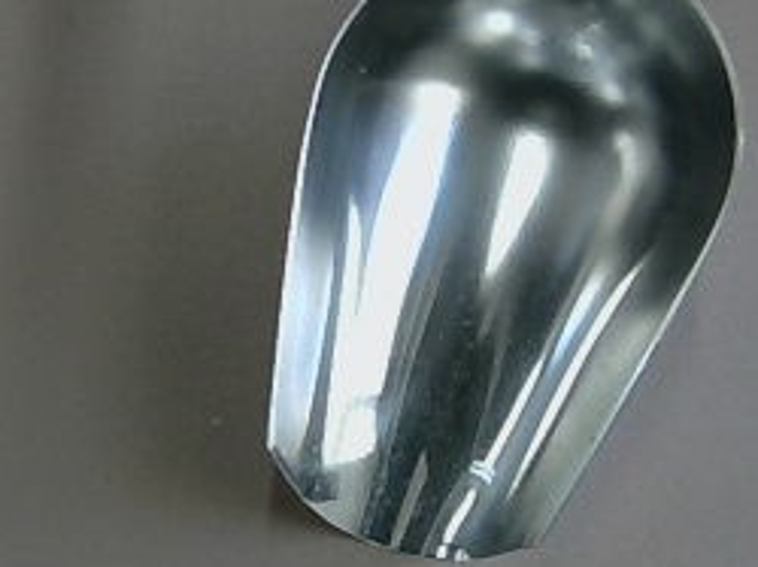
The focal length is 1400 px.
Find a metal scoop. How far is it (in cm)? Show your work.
Pixel: (523, 137)
Opposite edges: (335, 44), (735, 132)
Size in pixels = sqrt((735 - 335)^2 + (132 - 44)^2) = 410 px
Actual size ≈ 9.1 cm
Depth = focal length * actual size / size in pixels = 1400 * 9.1 / 410 = 31.1 cm
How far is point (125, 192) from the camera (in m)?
0.359
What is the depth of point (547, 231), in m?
0.326
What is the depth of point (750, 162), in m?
0.354
